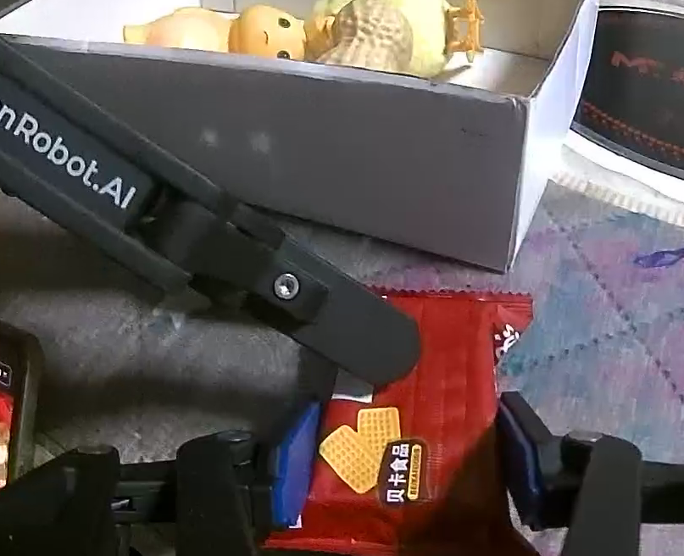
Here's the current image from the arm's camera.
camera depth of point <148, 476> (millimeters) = 95
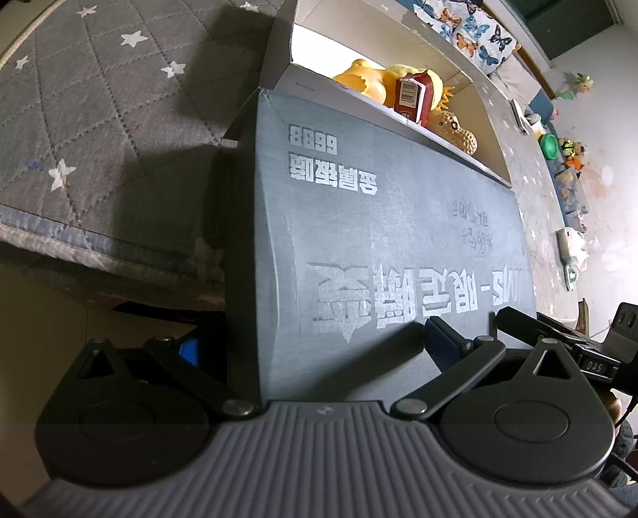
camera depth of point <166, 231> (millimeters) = 153
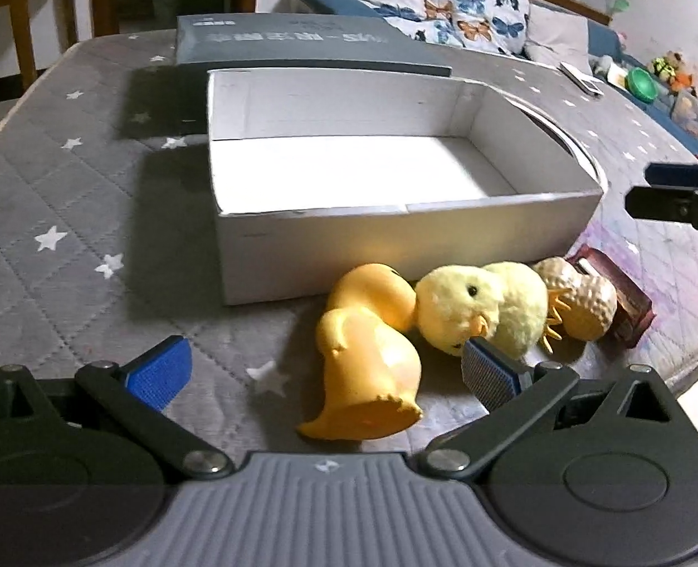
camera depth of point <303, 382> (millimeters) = 210
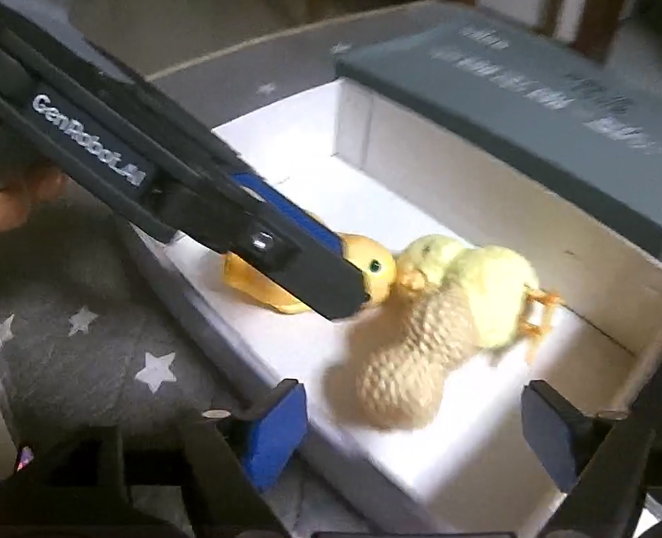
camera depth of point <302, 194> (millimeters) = 382
